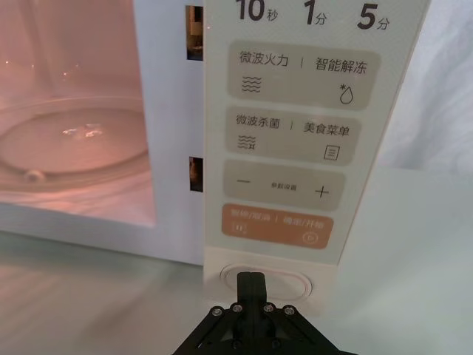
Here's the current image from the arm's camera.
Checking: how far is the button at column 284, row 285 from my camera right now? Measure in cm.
18.0
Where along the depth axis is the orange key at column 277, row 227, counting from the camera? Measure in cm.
15.6
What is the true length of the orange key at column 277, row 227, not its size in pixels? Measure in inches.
2.3
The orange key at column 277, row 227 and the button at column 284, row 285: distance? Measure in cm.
4.7
